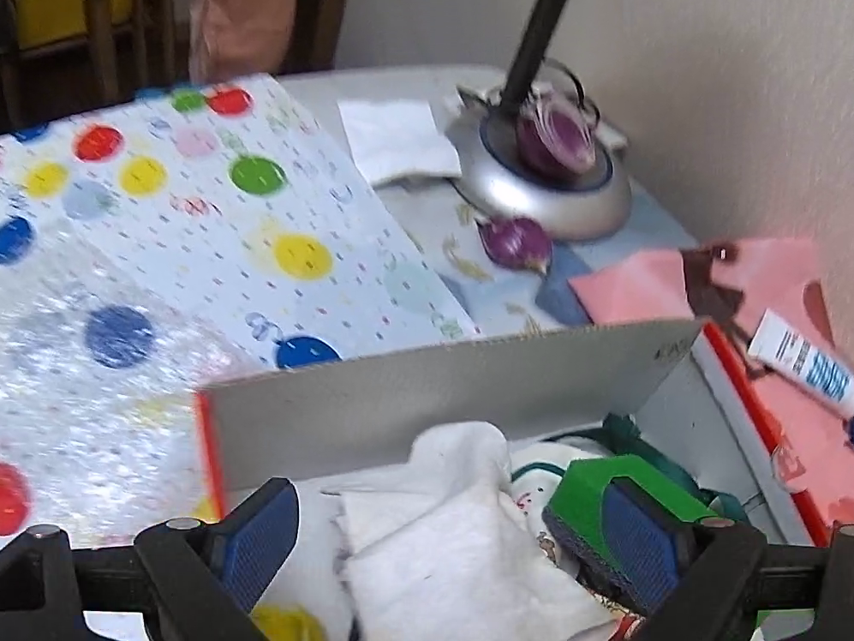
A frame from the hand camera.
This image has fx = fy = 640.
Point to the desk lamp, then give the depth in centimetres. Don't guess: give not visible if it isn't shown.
column 544, row 186, 50 centimetres

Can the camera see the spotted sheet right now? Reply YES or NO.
YES.

